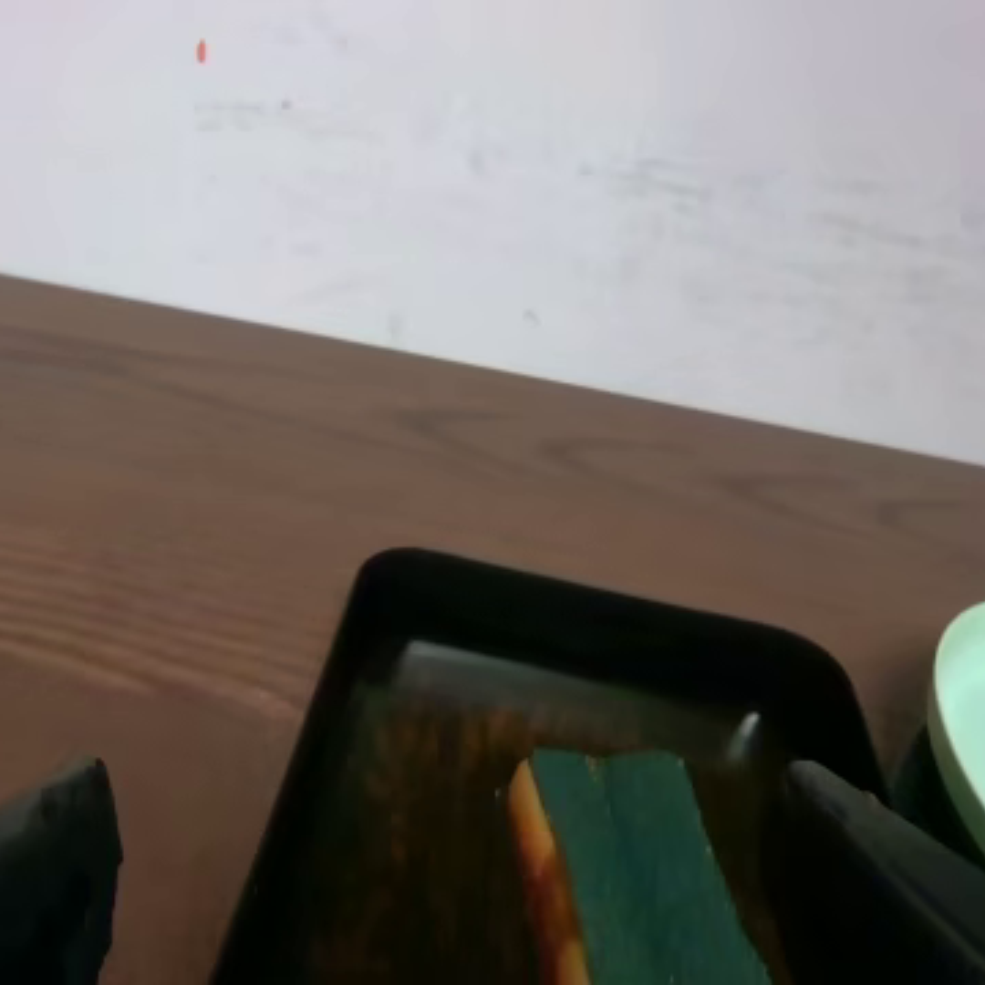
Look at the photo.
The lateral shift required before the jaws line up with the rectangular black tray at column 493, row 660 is 0.8 in to the right.
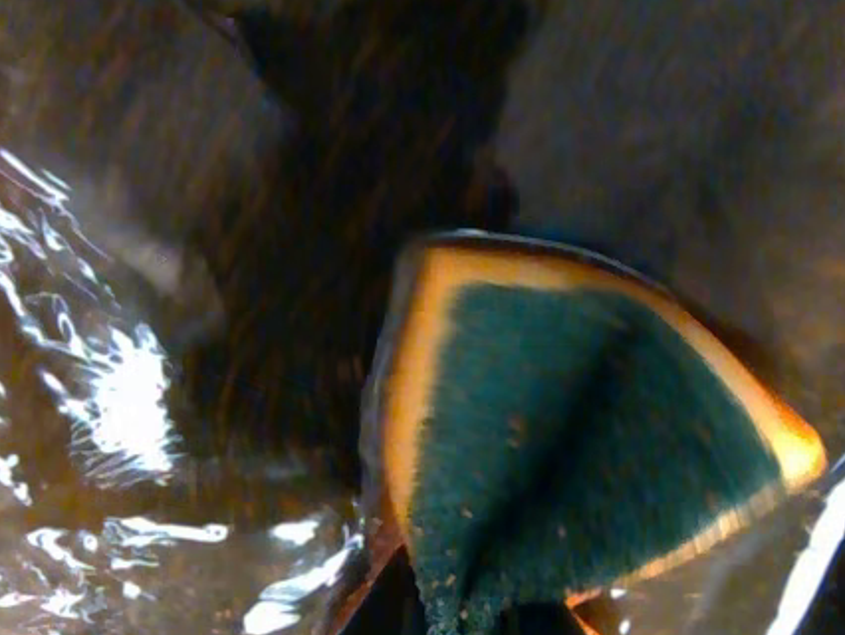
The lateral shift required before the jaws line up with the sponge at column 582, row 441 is 0.6 in to the right.
